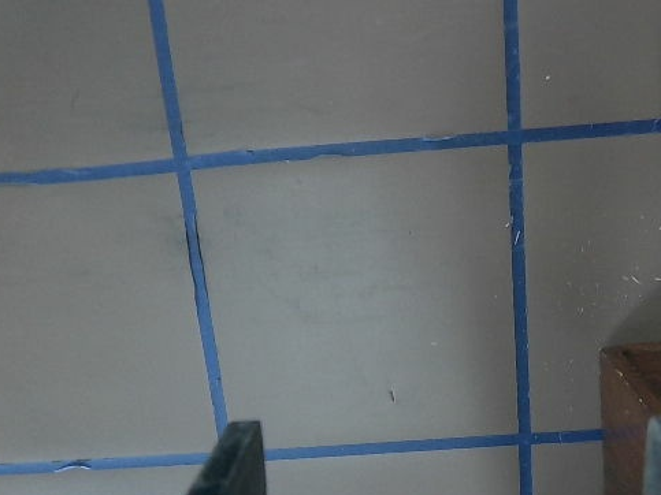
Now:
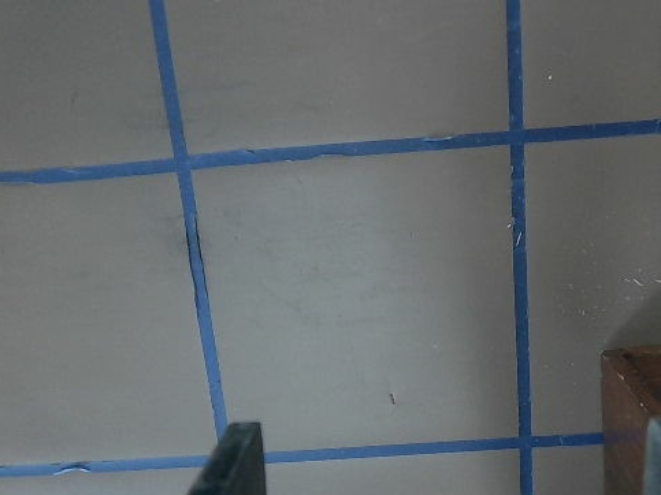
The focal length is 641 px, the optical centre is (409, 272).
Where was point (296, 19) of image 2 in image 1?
[295, 19]
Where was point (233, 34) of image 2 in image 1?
[232, 34]
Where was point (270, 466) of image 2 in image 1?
[270, 464]
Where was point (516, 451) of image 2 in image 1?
[515, 448]
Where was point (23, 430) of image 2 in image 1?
[24, 429]
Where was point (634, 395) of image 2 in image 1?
[632, 392]
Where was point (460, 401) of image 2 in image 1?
[460, 399]
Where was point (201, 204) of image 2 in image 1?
[201, 203]
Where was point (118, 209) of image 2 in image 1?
[118, 209]
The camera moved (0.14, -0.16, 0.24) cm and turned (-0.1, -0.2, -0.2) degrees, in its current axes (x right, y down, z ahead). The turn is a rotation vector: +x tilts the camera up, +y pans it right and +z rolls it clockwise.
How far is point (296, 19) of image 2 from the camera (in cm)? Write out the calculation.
In image 1: (295, 19)
Lens distortion: small
Without the rotation = (295, 19) rotated by (0.1, 0.2, 0.2) degrees = (298, 17)
Disparity in x = 298 - 296 = 2 px, too small to triangulate
Depth ≈ 43.1 cm
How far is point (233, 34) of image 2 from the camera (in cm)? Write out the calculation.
In image 1: (232, 34)
Lens distortion: small
Without the rotation = (232, 34) rotated by (0.1, 0.2, 0.2) degrees = (235, 32)
Disparity in x = 235 - 233 = 2 px, too small to triangulate
Depth ≈ 43.4 cm
